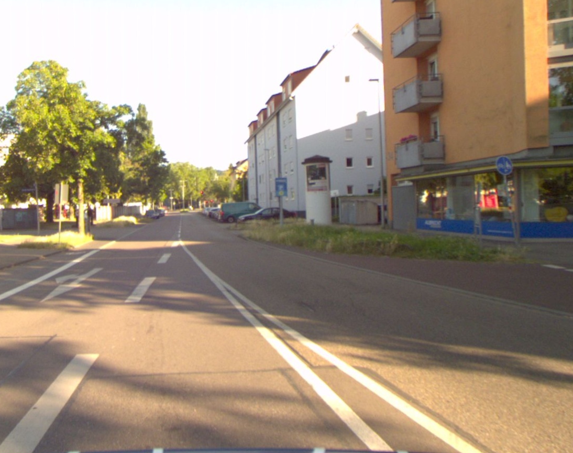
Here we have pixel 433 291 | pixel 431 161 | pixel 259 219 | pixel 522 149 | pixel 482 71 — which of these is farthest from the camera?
pixel 259 219

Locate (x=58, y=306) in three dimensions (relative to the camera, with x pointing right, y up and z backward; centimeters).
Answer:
(-412, -148, -792)

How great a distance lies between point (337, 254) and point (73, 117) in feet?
46.6

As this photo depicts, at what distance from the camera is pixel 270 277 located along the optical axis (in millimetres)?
12001

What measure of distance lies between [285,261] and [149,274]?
4.66 meters

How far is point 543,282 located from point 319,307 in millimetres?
5556

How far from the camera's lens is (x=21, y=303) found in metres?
8.13

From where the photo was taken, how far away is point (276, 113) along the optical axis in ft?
192

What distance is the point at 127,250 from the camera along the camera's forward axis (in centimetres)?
1913

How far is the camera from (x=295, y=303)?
8.75m

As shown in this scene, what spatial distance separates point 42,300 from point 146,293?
6.85ft

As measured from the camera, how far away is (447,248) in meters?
15.5

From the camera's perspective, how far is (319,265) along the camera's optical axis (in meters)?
14.5

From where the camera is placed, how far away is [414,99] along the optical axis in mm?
23887

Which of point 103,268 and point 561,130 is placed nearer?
point 103,268

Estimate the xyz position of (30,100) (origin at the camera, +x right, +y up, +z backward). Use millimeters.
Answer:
(-13417, 6593, -22287)

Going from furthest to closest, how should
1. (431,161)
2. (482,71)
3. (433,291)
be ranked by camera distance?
1. (431,161)
2. (482,71)
3. (433,291)

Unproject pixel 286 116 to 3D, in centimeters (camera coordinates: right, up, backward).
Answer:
(-64, 1197, -5345)

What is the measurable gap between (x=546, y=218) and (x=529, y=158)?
2761 millimetres

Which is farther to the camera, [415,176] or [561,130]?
[415,176]

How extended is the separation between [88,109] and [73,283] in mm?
15585

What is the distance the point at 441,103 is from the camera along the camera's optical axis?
933 inches

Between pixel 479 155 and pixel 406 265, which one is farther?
pixel 479 155
